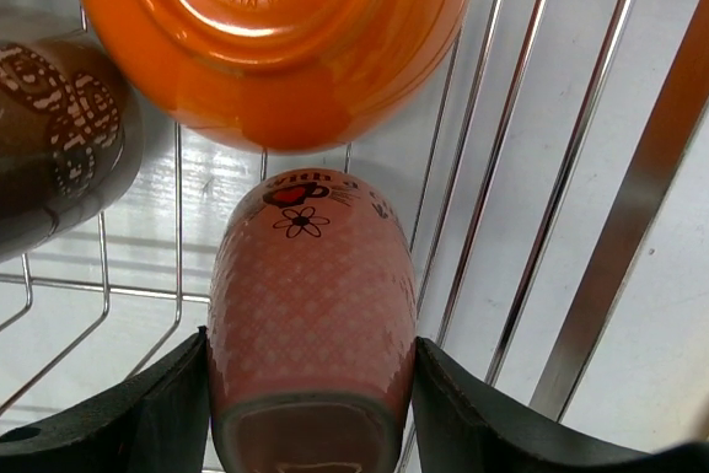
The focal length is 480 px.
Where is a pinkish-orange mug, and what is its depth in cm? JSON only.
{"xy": [312, 323], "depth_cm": 11.5}
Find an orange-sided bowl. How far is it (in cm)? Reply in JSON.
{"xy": [277, 52], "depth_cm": 10.5}
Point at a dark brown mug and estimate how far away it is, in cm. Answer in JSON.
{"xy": [16, 138], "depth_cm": 10.8}
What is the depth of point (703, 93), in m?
0.09
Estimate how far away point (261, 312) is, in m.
0.12
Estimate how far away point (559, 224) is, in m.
0.22
